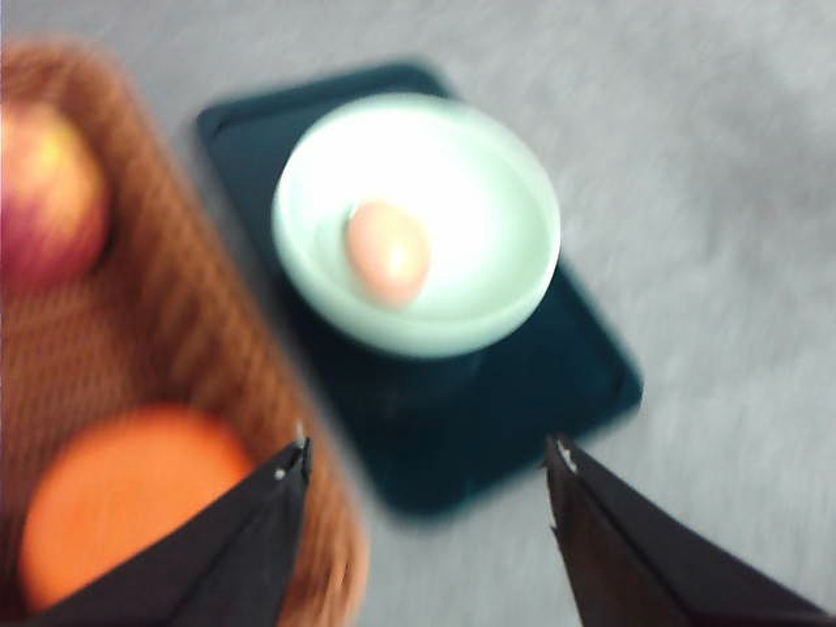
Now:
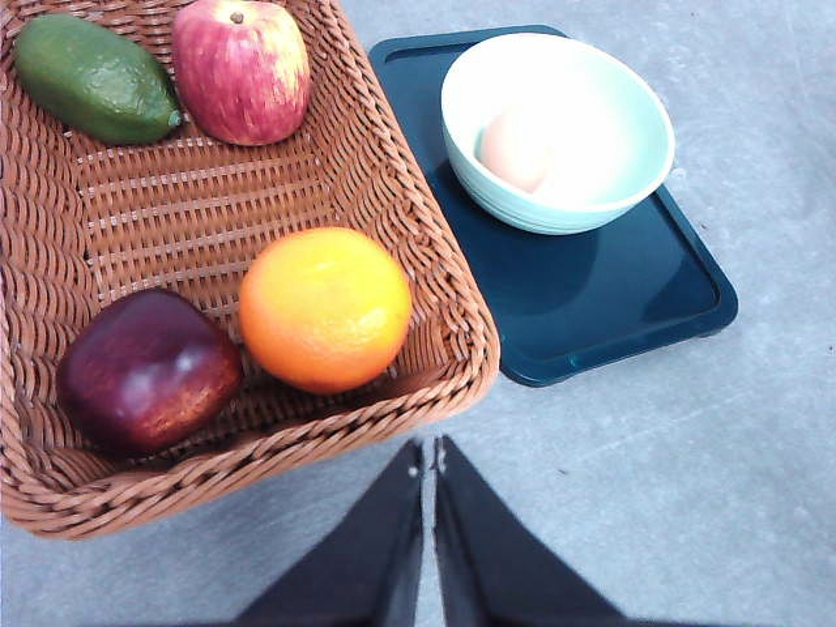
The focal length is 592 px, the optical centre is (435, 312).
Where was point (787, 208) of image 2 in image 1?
[688, 253]
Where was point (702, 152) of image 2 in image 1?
[596, 198]
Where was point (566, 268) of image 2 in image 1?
[454, 375]
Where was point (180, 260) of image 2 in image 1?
out of view
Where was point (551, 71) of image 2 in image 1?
[416, 139]
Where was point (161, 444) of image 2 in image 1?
out of view
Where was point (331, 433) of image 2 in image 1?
out of view
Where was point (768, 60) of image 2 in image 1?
[661, 69]
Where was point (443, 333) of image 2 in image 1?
hidden
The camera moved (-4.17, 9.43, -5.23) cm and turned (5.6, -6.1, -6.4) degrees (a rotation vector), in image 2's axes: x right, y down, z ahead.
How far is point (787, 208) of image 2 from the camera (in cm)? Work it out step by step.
In image 1: (688, 253)
Lens distortion: small
With the camera's turn undone = (688, 253) rotated by (-5.6, 6.1, 6.4) degrees = (768, 343)
Disparity in y = 343 - 208 = 135 px
Pixels from centre = 343 - 312 = 31 px
Depth = (focal length * move down - pixels from centre * move ahead) / disparity = (592 * 9.43 - 31 * (-5.23)) / 135 = (5582.56 - (-162.13)) / 135 = 5744.69 / 135 = 42.6 cm
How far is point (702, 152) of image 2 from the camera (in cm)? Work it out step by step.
In image 1: (596, 198)
Lens distortion: small
With the camera's turn undone = (596, 198) rotated by (-5.6, 6.1, 6.4) degrees = (672, 277)
Disparity in y = 277 - 152 = 125 px
Pixels from centre = 277 - 312 = -35 px
Depth = (focal length * move down - pixels from centre * move ahead) / disparity = (592 * 9.43 - (-35) * (-5.23)) / 125 = (5582.56 - 183.05) / 125 = 5399.51 / 125 = 43.2 cm
